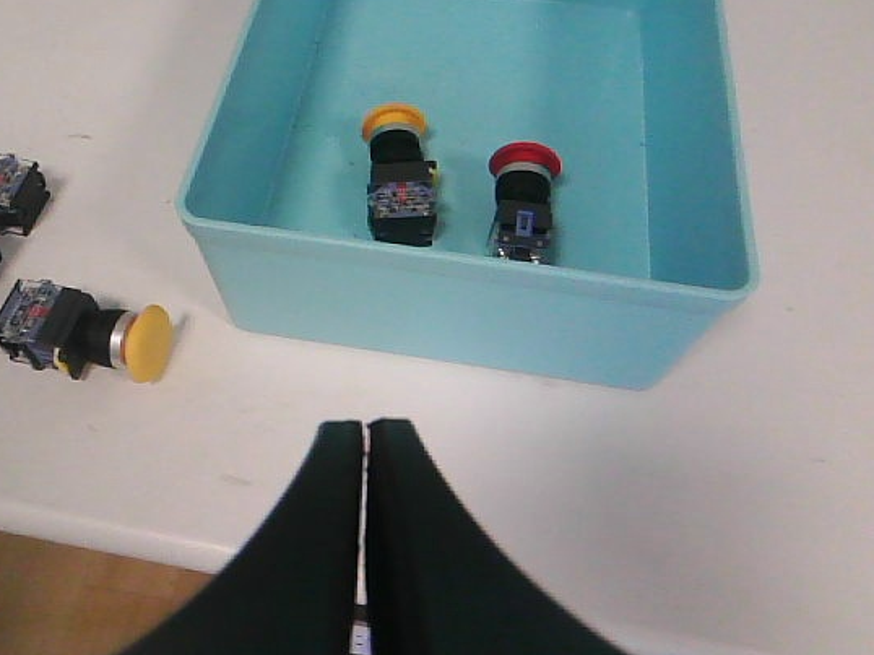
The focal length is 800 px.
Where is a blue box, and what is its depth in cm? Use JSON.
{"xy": [564, 31], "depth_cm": 54.0}
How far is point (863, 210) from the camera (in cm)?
46.6
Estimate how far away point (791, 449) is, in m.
0.387
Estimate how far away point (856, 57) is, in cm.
53.6
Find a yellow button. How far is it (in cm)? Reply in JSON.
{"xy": [148, 337], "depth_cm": 38.8}
